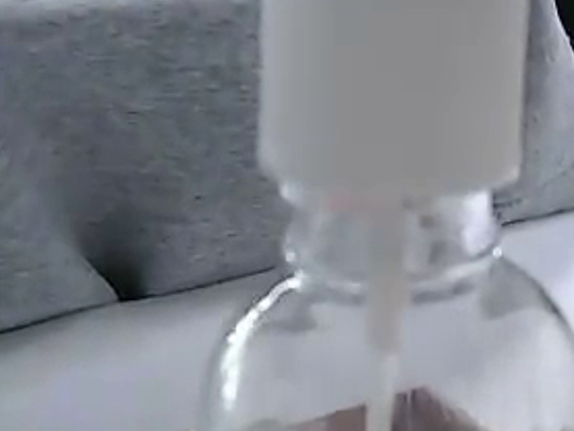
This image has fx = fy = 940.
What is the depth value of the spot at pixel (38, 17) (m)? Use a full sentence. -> The spot at pixel (38, 17) has a depth from the camera of 0.420 m.
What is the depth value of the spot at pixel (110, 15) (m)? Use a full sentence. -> The spot at pixel (110, 15) has a depth from the camera of 0.424 m.
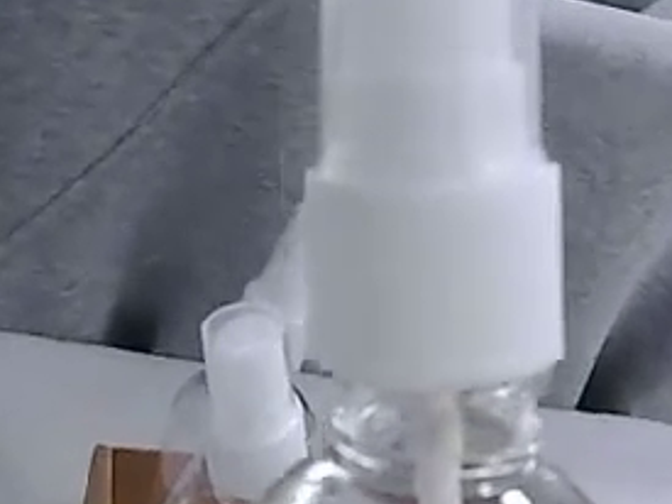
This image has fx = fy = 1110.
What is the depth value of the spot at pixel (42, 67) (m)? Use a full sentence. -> The spot at pixel (42, 67) has a depth from the camera of 0.390 m.
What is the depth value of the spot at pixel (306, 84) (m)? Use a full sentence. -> The spot at pixel (306, 84) has a depth from the camera of 0.402 m.
